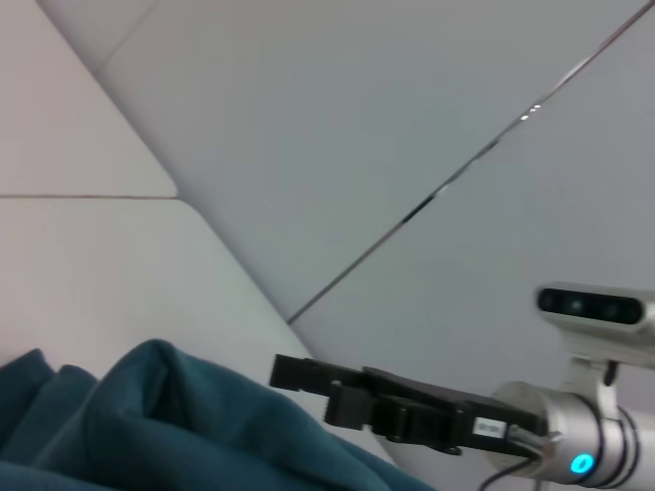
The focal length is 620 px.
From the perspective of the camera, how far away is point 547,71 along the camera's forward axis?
59.8 centimetres

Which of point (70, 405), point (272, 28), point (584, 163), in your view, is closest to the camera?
point (70, 405)

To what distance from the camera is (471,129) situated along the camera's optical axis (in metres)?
0.626

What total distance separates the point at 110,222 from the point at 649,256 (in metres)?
0.496

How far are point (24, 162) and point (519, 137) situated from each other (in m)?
0.451

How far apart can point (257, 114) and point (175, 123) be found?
10.7 centimetres

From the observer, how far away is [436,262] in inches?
25.59

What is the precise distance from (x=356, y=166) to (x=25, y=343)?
0.385 meters

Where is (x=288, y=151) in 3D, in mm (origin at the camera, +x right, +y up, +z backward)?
(-36, 109, -694)

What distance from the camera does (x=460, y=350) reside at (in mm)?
651

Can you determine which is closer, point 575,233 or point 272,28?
point 575,233

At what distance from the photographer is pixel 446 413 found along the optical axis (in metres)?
0.345

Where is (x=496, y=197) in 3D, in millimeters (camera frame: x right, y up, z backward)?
(176, 52, -625)

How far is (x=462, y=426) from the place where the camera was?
1.134 feet

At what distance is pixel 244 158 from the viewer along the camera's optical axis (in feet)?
2.338

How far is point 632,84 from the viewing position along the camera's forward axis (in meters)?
0.575

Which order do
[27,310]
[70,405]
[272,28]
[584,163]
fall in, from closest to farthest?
1. [70,405]
2. [27,310]
3. [584,163]
4. [272,28]

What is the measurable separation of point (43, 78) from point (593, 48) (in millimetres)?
545

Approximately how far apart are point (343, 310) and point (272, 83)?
0.866 feet

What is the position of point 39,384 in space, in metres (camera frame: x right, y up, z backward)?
(-0.160, -0.076, -0.358)

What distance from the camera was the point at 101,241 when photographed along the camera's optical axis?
532 millimetres

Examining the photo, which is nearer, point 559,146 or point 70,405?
point 70,405

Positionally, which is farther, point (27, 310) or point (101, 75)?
point (101, 75)
